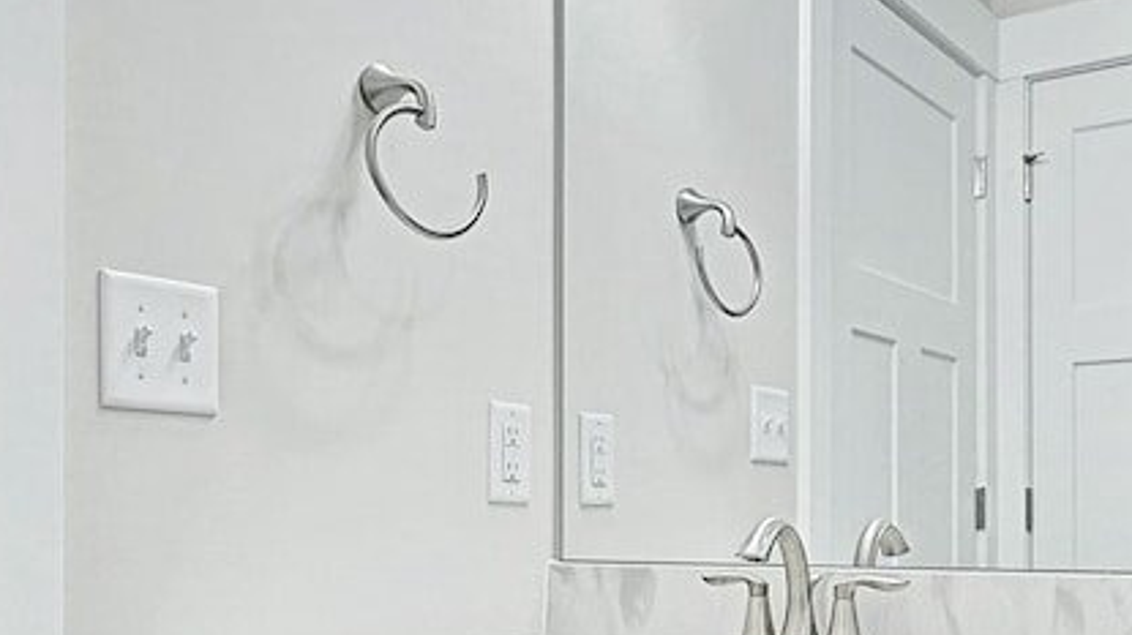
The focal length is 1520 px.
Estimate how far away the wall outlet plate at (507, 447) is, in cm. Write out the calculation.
Endpoints: (510, 402), (509, 506)
Actual size ≈ 11.9 cm
Size in pixels = √((510 − 509)² + (506 − 402)²) = 104 px
Distance = focal length × actual size / size in pixels = 1520 × 11.9 / 104 = 173.9 cm
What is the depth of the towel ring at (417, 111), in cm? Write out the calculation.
Endpoints: (358, 75), (466, 237)
Actual size ≈ 19.5 cm
Size in pixels = √((466 − 358)² + (237 − 75)²) = 195 px
Distance = focal length × actual size / size in pixels = 1520 × 19.5 / 195 = 152.0 cm
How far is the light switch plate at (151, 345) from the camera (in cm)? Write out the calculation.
Endpoints: (158, 277), (158, 415)
Actual size ≈ 11.8 cm
Size in pixels = 415 − 277 = 138 px
Distance = focal length × actual size / size in pixels = 1520 × 11.8 / 138 = 130.0 cm
